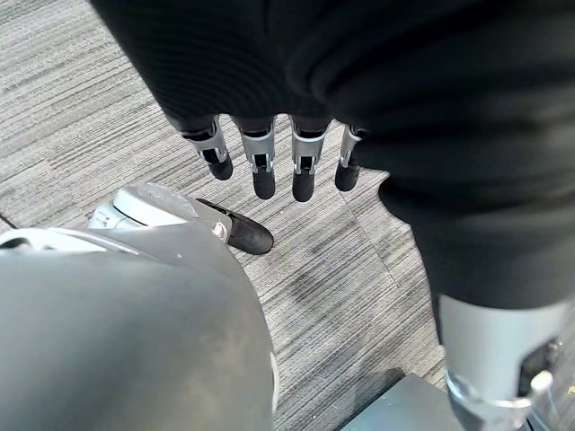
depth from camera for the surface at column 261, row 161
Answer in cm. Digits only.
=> 16.2
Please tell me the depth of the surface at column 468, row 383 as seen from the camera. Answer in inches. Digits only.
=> 3.0
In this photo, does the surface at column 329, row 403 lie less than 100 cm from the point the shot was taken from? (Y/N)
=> Y
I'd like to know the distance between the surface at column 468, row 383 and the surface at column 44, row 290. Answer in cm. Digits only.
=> 12.5
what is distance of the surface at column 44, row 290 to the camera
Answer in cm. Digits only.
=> 8.5
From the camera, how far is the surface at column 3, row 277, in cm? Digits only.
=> 8.6
